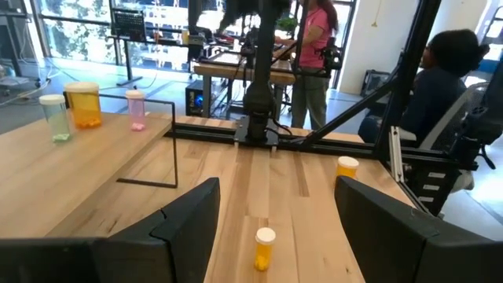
> Suppose a straight sweep across the picture passes the carried bottle at (53, 101) and then the small pink bottle at (135, 95). Does it end on the left or right side?
right
> Is a rightward move in the image the correct choice for getting from the carried bottle at (53, 101) to the small pink bottle at (135, 95)?
yes
